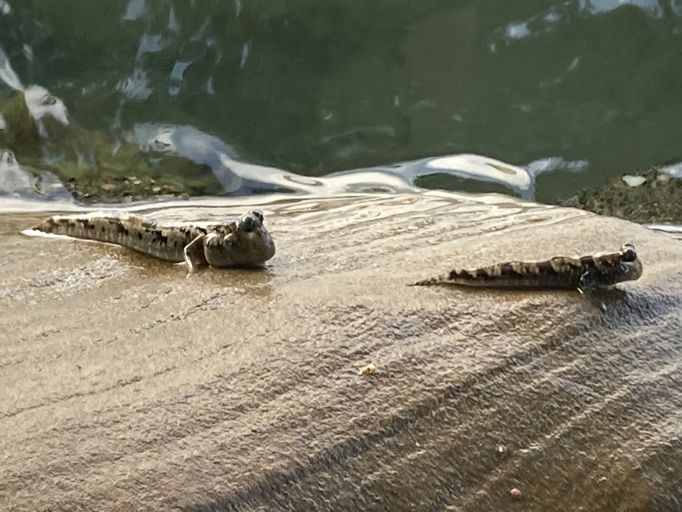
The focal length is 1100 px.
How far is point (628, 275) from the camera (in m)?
0.421
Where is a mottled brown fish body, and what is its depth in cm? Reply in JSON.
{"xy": [551, 272], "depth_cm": 41.8}
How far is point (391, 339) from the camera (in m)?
0.393
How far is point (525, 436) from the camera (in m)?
0.367
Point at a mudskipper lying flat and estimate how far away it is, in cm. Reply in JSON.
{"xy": [173, 239], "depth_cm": 47.7}
